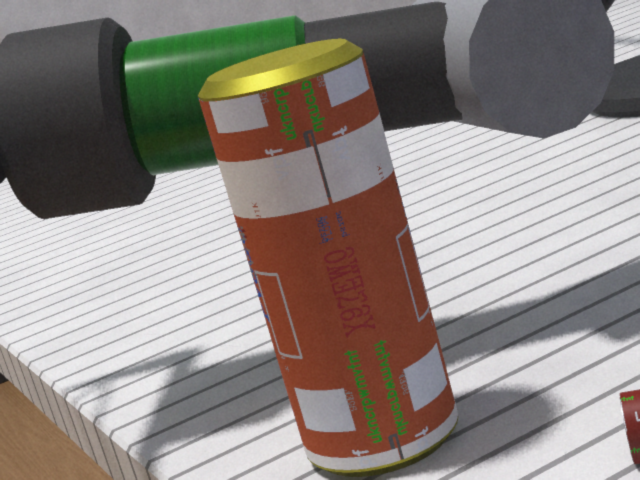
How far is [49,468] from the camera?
2.429m

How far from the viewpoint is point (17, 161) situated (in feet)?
1.457

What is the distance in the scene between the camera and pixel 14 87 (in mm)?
442

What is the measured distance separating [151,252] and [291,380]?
374mm

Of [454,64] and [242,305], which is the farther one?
[242,305]

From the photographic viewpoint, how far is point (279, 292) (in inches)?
15.32

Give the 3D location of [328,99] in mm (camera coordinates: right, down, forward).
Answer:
(2, -41, 370)

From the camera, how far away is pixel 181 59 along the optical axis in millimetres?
449

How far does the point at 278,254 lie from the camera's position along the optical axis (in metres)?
0.383

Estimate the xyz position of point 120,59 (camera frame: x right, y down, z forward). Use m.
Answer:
(-0.073, -0.066, 0.459)

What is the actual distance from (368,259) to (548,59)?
0.107m

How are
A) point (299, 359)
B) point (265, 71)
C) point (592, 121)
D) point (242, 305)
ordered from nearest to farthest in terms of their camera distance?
1. point (265, 71)
2. point (299, 359)
3. point (242, 305)
4. point (592, 121)

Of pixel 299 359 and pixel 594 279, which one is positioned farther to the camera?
pixel 594 279

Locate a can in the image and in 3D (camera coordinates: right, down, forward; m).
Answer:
[331, 256], at (0.003, 0.005, 0.379)

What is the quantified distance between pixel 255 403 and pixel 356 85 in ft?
0.529

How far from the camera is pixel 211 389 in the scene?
0.516 metres

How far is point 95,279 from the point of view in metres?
0.738

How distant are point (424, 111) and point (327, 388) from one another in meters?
0.116
